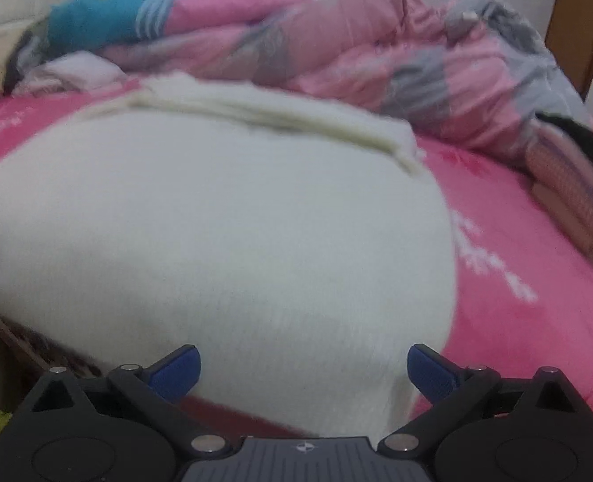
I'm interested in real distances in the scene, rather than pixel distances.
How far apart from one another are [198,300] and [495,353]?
17.1 cm

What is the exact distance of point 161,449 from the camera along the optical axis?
5.0 cm

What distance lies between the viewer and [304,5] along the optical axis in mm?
580

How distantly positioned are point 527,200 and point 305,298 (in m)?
0.498

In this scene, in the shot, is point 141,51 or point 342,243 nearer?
point 342,243

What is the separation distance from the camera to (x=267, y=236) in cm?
20.4

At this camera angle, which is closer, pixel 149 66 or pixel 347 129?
pixel 347 129

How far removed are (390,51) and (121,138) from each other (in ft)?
1.892

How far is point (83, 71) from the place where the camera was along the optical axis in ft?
1.699

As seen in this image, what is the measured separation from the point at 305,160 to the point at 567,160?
0.421m

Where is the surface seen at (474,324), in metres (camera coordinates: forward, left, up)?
(0.178, -0.109, -0.049)

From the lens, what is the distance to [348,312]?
0.546ft

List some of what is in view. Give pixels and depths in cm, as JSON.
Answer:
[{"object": "rumpled quilt", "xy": [397, 49], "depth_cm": 61.5}]

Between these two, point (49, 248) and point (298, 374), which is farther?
point (49, 248)

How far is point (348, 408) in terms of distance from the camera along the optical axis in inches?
5.52

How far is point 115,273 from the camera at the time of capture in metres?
0.171

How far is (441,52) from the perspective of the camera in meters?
0.580

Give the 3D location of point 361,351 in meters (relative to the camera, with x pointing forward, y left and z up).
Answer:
(0.151, -0.031, -0.053)
